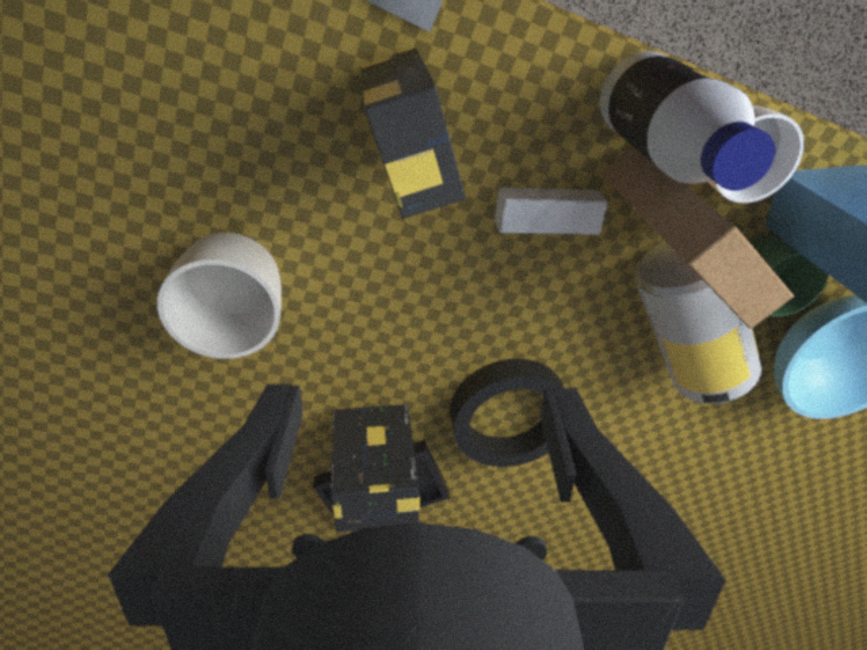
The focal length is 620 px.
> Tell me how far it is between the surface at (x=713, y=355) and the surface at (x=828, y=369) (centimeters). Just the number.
18
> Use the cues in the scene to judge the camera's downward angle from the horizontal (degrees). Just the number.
55
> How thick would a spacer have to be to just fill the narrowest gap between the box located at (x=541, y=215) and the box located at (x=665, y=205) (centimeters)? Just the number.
1
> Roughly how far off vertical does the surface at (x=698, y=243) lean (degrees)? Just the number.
0
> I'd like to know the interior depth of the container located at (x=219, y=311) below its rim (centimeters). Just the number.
4
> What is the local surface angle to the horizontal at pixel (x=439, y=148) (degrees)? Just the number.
0
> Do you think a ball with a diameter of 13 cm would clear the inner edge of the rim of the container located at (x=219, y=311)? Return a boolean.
False
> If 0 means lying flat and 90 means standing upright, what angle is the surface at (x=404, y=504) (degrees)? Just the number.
0
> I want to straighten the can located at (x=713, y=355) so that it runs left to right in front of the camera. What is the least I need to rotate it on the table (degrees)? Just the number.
63
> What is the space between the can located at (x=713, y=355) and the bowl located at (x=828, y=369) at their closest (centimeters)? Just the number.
2
